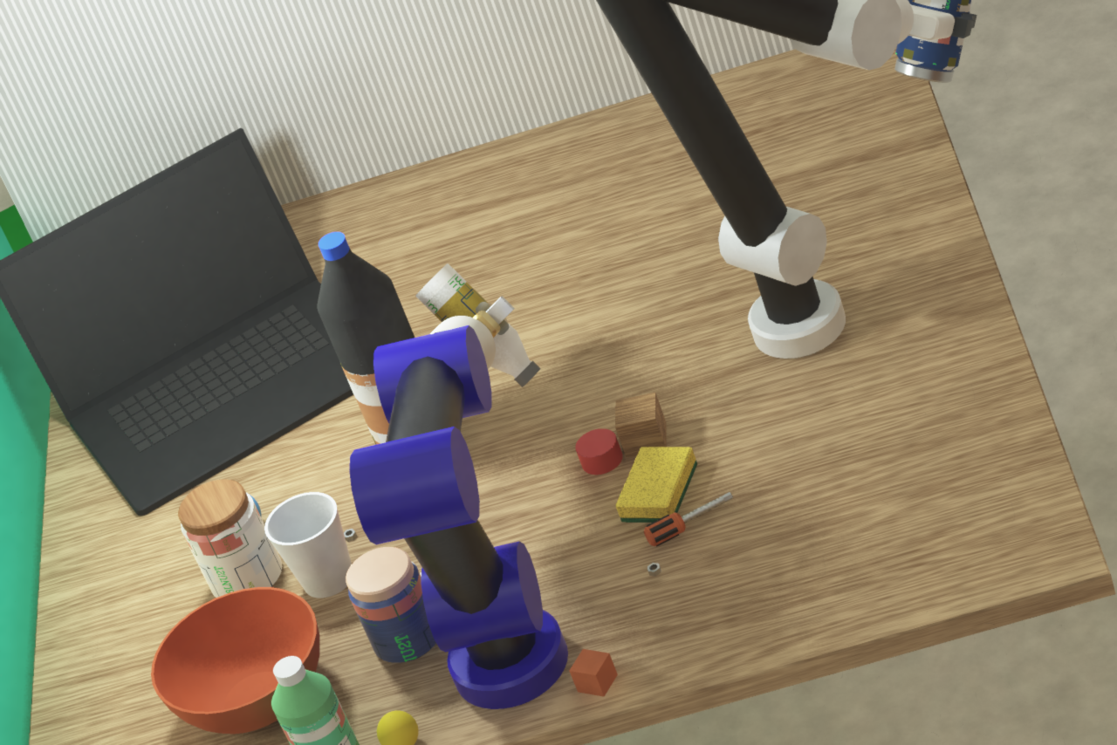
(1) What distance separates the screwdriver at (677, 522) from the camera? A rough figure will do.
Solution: 11 feet.
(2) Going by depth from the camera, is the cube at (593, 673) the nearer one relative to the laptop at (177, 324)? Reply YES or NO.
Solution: YES.
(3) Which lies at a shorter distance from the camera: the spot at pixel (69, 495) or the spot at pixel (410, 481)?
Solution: The spot at pixel (410, 481).
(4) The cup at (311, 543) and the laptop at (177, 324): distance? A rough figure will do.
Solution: 2 feet.
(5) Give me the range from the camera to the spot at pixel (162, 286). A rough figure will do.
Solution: 12 feet.
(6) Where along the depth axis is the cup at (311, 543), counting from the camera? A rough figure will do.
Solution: 11 feet.
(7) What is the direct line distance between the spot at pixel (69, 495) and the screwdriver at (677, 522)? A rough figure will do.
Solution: 3 feet.
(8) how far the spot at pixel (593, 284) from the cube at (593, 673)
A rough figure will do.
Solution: 2 feet.
